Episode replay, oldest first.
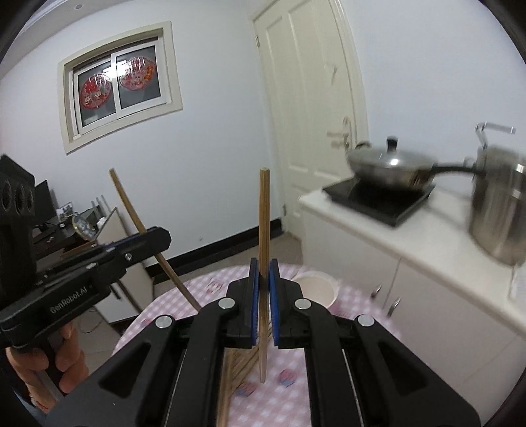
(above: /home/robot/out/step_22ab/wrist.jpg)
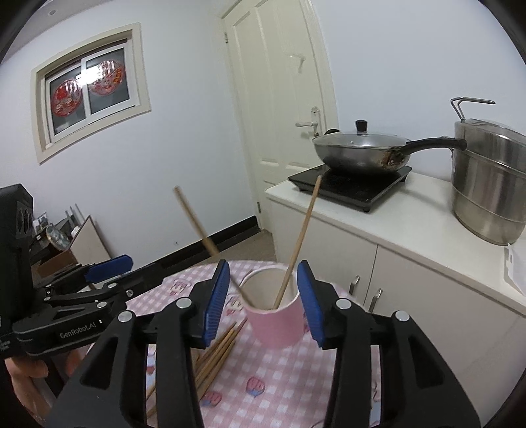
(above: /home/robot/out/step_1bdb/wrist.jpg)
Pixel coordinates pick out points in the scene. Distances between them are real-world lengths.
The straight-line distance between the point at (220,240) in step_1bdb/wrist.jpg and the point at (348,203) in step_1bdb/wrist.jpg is 152.6 centimeters.
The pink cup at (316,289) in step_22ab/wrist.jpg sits 30.2 centimeters from the camera.
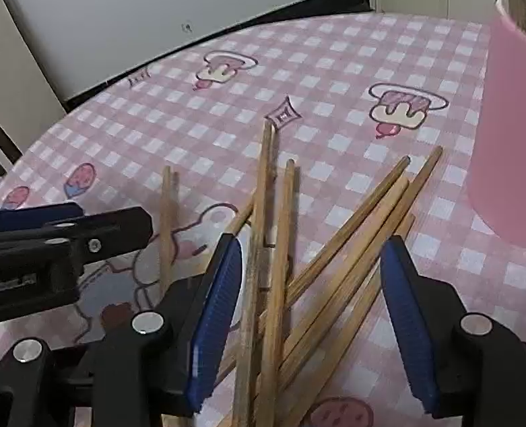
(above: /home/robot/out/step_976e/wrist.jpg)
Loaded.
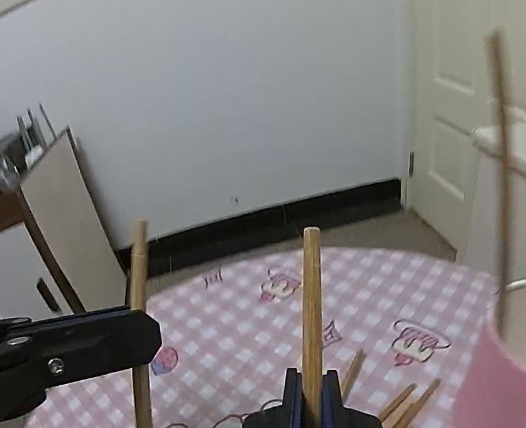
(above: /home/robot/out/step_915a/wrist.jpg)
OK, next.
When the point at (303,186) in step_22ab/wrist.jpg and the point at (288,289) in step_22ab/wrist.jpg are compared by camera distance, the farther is the point at (303,186) in step_22ab/wrist.jpg.
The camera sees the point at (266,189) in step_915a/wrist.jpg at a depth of 172.6 centimeters.
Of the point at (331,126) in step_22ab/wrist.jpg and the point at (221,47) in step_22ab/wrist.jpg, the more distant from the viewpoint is the point at (221,47) in step_22ab/wrist.jpg.
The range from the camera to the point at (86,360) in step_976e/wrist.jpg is 7.4 centimeters.
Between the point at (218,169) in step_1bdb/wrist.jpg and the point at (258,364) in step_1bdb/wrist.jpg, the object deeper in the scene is the point at (218,169) in step_1bdb/wrist.jpg.
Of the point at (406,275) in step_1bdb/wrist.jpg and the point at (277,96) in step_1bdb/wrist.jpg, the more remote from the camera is the point at (277,96) in step_1bdb/wrist.jpg.
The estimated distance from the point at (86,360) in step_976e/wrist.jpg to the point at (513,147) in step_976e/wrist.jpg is 15.9 centimeters.
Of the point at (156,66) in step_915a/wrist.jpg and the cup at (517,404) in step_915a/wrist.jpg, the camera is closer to the cup at (517,404) in step_915a/wrist.jpg.
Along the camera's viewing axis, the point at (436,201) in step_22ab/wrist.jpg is 50.5 centimeters out.
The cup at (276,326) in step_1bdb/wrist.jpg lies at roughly 22.3 centimeters from the camera.
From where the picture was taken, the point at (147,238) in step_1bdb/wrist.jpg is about 147.5 centimeters away.
